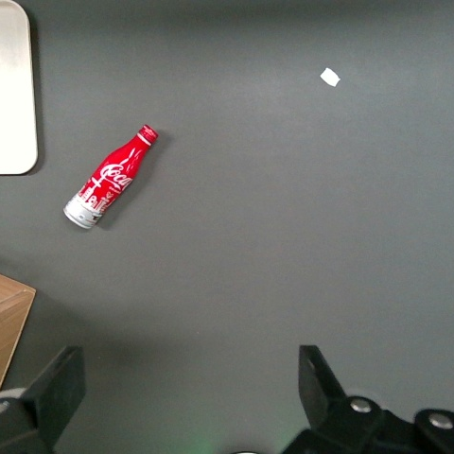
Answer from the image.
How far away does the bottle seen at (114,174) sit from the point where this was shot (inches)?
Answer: 21.5 in
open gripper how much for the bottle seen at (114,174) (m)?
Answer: 0.050 m
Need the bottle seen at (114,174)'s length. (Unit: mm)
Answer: 185 mm
